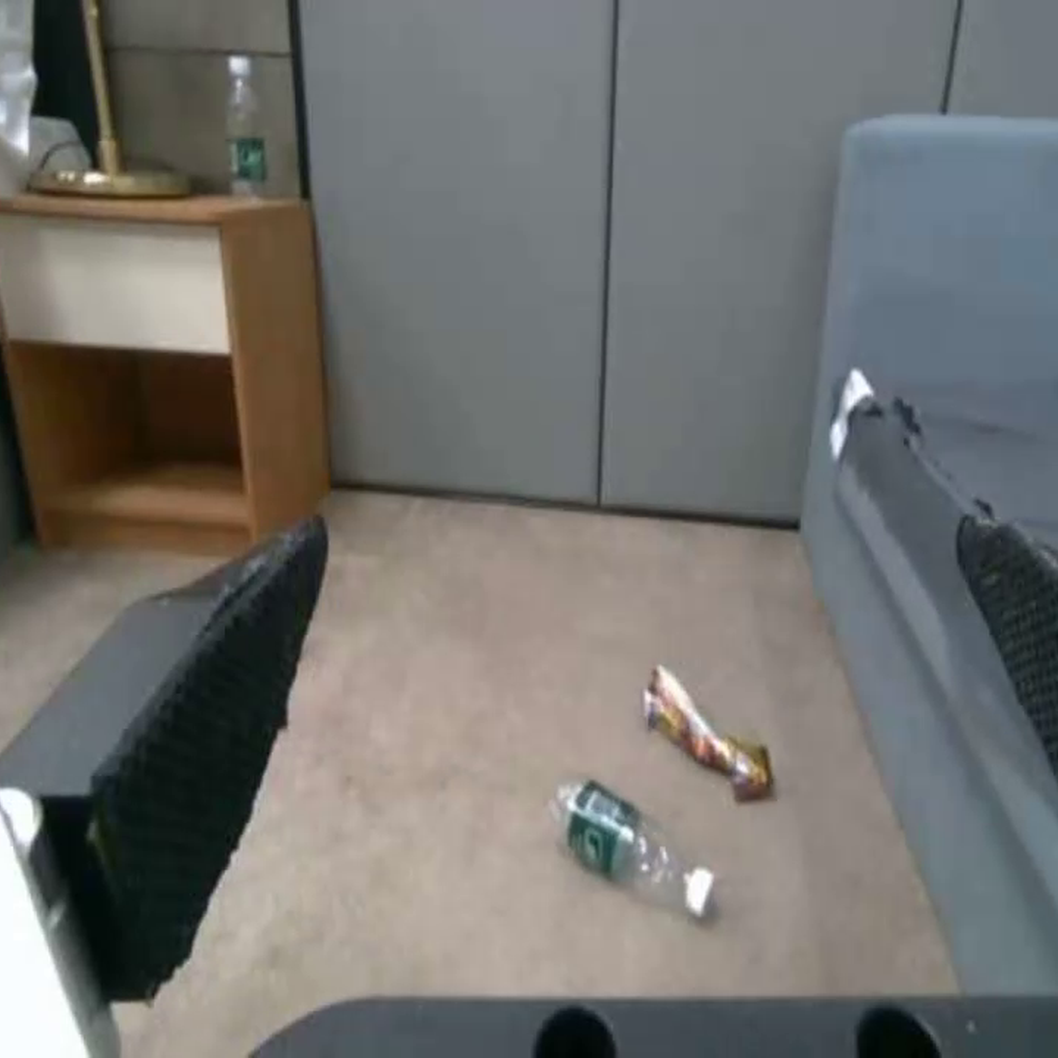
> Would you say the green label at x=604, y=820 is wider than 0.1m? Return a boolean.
false
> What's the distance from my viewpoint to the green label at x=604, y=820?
~0.700m
